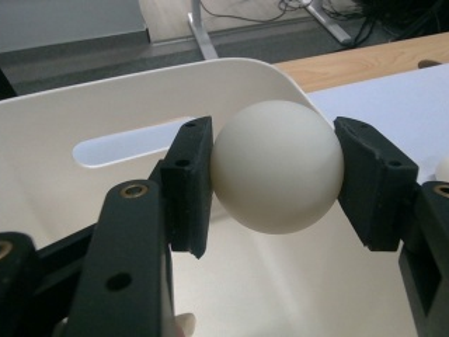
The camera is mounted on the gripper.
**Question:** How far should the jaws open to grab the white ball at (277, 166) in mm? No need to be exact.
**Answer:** Roughly 44 millimetres.

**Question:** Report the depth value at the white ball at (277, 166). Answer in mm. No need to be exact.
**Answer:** It's about 97 millimetres away.

